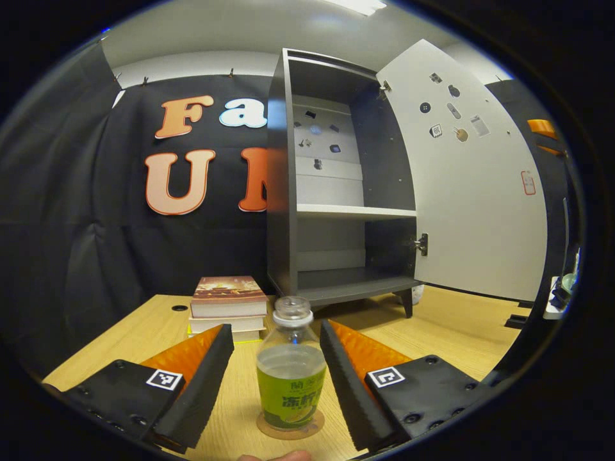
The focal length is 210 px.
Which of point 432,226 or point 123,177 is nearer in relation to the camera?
point 432,226

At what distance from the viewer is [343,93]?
652mm

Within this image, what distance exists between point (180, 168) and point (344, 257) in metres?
0.736

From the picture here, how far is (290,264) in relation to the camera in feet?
1.276

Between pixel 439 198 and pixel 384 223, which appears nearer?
pixel 439 198

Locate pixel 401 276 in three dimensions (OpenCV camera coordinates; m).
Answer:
(0.273, 0.146, 0.525)

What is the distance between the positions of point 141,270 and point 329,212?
2.672 ft

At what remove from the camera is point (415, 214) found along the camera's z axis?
48.6 centimetres

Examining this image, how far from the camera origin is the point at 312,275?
593 mm

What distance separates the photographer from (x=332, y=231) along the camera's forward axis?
26.89 inches

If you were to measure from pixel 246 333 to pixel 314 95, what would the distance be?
0.975 m

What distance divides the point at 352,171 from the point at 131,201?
90.4cm

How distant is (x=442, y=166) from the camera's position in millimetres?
383

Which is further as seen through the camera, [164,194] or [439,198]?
[164,194]

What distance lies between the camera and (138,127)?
1.940 feet

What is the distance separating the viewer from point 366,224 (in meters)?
0.715

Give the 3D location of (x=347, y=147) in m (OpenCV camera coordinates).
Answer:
(0.166, -0.361, 0.726)
